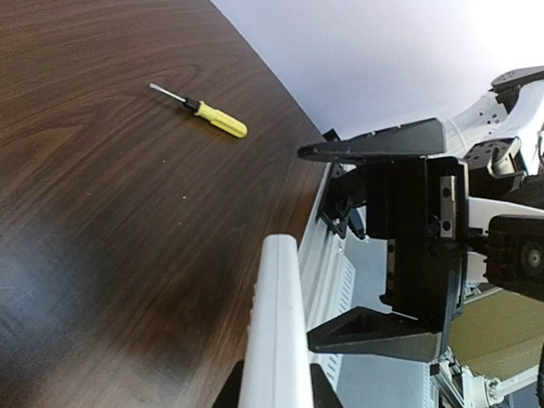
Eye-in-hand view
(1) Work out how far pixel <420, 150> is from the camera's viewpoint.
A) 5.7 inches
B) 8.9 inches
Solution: A
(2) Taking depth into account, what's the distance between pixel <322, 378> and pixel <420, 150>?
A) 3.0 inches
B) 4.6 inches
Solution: B
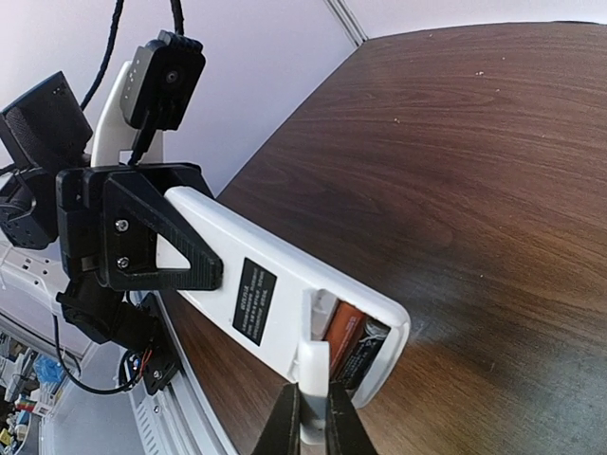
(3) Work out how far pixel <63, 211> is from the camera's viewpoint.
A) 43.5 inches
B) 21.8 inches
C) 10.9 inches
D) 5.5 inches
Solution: D
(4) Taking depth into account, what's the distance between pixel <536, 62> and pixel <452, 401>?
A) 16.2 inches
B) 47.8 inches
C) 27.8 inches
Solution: A
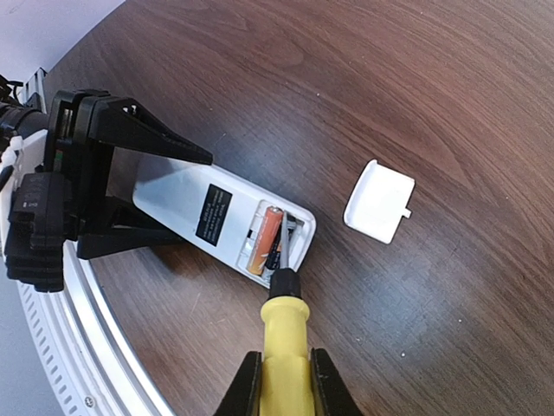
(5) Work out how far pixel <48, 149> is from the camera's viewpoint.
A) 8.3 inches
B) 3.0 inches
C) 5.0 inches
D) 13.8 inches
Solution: C
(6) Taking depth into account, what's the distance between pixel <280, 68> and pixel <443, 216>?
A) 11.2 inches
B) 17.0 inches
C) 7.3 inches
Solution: C
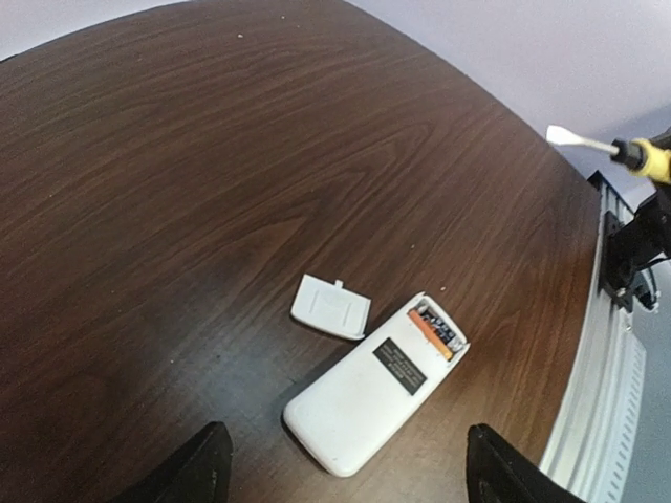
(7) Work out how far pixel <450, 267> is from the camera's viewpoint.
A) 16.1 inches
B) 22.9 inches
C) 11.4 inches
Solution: C
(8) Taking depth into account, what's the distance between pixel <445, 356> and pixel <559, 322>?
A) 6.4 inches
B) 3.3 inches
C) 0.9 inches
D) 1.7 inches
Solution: A
